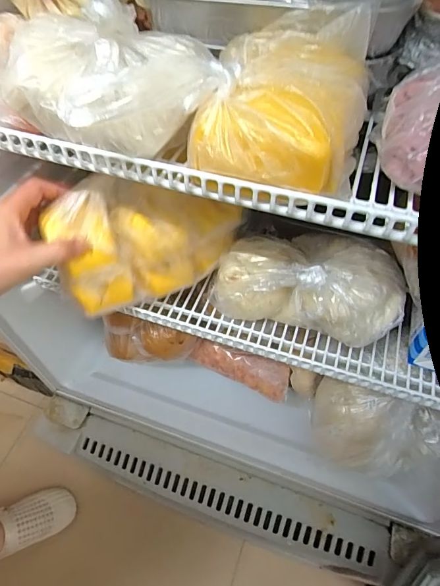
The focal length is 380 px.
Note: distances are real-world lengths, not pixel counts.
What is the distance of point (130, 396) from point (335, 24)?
1.833 ft

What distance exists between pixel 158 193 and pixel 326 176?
0.679ft

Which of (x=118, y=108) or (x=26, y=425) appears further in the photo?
(x=26, y=425)

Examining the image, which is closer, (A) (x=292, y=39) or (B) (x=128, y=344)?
(A) (x=292, y=39)

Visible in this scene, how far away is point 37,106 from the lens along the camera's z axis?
9.52 inches

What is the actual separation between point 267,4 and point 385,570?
0.662 metres

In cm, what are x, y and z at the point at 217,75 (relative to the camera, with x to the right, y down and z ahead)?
(-0.1, -12.8, 22.3)

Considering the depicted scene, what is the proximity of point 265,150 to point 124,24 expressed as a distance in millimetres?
113

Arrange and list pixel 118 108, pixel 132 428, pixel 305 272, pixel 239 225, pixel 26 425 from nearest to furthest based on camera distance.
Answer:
pixel 118 108 < pixel 305 272 < pixel 239 225 < pixel 132 428 < pixel 26 425

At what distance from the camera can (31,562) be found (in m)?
0.894

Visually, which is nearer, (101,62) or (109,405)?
(101,62)

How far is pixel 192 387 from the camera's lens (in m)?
0.637

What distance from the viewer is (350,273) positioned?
338 mm

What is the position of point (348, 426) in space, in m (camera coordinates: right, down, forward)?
(0.158, 0.165, 0.470)

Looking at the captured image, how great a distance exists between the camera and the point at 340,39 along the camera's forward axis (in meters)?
0.230

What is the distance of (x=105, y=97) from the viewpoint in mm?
218

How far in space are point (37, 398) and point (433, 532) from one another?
931 millimetres

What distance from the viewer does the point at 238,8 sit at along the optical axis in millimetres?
253

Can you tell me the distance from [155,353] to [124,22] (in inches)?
14.86

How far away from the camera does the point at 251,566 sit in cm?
89.0

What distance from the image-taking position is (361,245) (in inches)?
13.92

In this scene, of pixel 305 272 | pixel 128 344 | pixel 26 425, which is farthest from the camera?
pixel 26 425

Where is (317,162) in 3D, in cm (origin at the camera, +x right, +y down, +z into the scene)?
(5.6, -7.4, 21.6)
